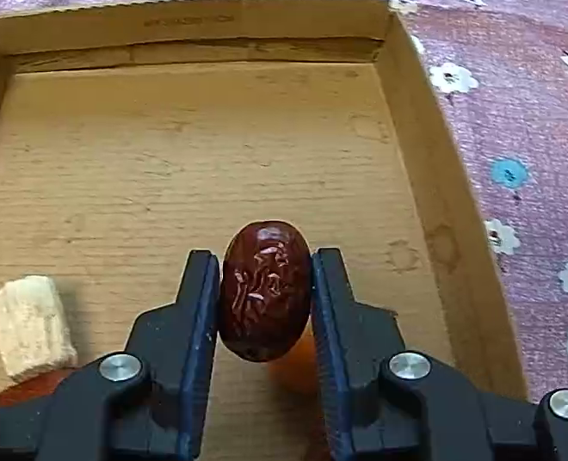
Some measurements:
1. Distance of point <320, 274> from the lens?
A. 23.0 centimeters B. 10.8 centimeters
B
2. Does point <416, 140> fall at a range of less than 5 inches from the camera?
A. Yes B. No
B
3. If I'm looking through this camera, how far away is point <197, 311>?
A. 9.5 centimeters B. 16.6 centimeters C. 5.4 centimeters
A
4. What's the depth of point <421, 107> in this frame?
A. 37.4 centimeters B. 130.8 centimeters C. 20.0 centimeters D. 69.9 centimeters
C
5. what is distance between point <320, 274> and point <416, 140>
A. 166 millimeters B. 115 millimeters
B
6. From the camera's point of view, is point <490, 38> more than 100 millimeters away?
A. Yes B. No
A
